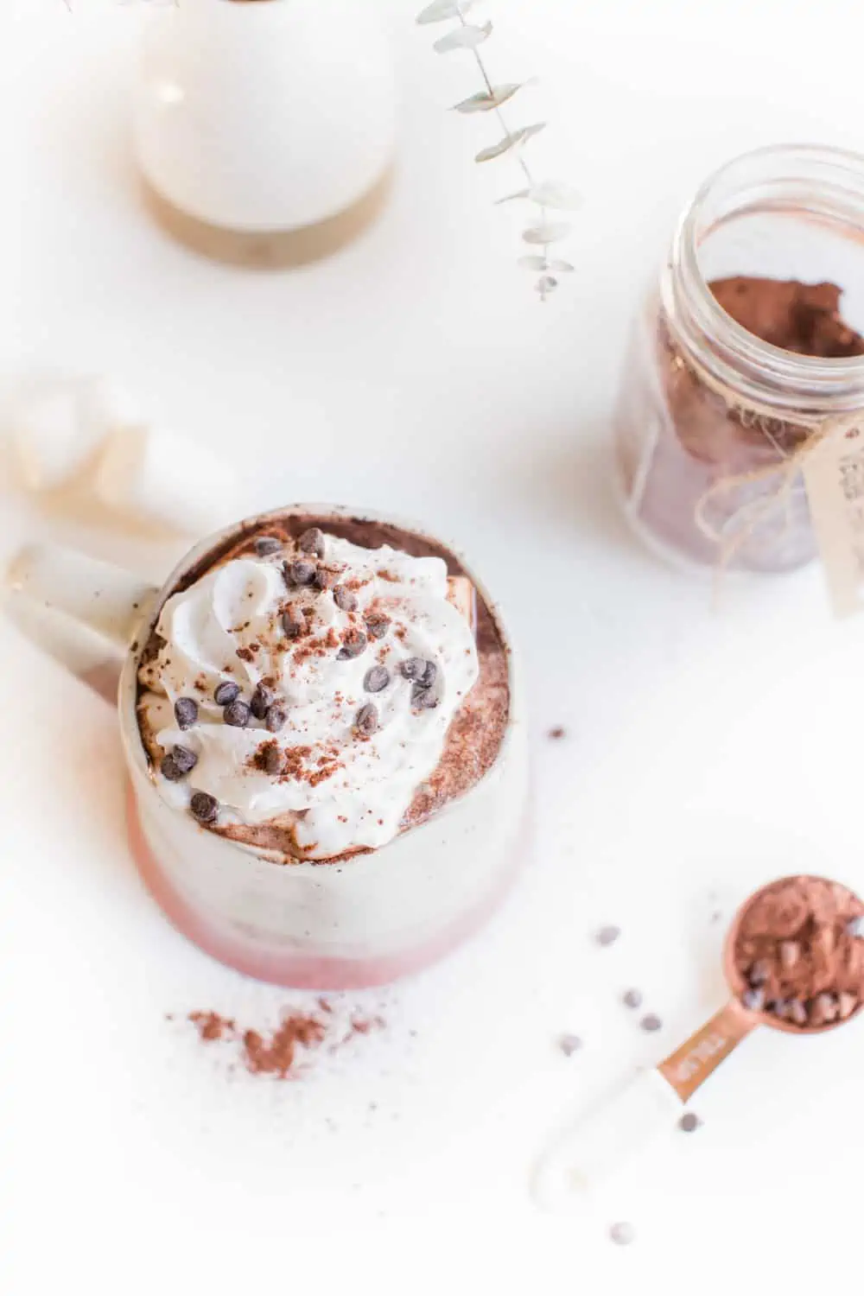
Looking at this photo, what's the depth of the measuring spoon handle seen at (635, 1112)? Roughly 0.571 metres.
The hot chocolate is how far from the camera? Roughly 0.500 metres.
How much more remote from the camera is pixel (412, 198) than the mug rim seen at (254, 523)? Roughly 0.108 metres.
The measuring spoon handle seen at (635, 1112) is how far from the mug rim seen at (254, 523)? Roughly 0.175 metres.
Please report the distance between the lens and pixel (87, 53). Roughly 0.658 metres.
Would you say pixel (33, 733) sits under 0.4 metres away from the camera? No.
Checking: how far is pixel (191, 174) from my camera right now? Roughly 0.599 metres.
